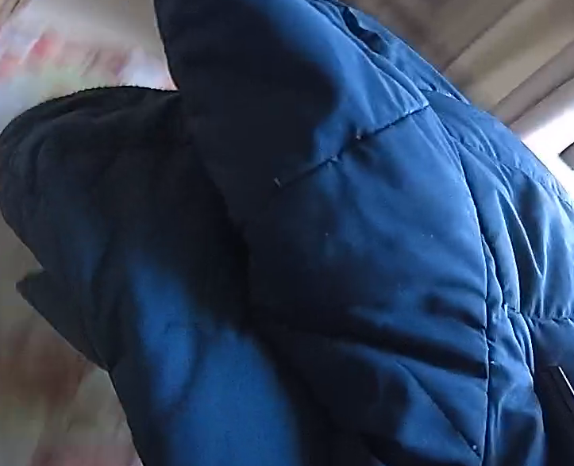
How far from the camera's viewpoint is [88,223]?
0.288 ft

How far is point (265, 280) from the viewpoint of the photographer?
0.082m

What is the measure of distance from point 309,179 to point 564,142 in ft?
2.150

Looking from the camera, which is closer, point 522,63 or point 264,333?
point 264,333

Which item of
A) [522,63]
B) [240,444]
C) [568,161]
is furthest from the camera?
[568,161]

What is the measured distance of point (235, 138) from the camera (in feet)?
0.278

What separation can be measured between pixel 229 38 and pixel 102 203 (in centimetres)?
3.8

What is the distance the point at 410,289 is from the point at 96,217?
5.9 centimetres

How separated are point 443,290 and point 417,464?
3.0 centimetres

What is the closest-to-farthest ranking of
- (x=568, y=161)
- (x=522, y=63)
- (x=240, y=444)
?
1. (x=240, y=444)
2. (x=522, y=63)
3. (x=568, y=161)

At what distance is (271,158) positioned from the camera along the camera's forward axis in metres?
0.082

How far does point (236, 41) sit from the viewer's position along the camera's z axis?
8.2 cm

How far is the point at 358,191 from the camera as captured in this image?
0.264ft

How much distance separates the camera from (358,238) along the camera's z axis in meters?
0.079

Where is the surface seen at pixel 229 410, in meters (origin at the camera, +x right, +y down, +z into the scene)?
(-0.010, 0.028, 0.074)

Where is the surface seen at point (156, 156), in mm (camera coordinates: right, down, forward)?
(-27, -15, 96)

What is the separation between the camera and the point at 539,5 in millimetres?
632

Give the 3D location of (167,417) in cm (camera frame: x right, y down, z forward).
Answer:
(-2.0, 2.7, 7.0)

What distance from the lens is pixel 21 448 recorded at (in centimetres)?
16.6

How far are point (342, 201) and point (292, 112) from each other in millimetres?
18

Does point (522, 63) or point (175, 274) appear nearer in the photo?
point (175, 274)

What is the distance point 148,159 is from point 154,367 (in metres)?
0.042
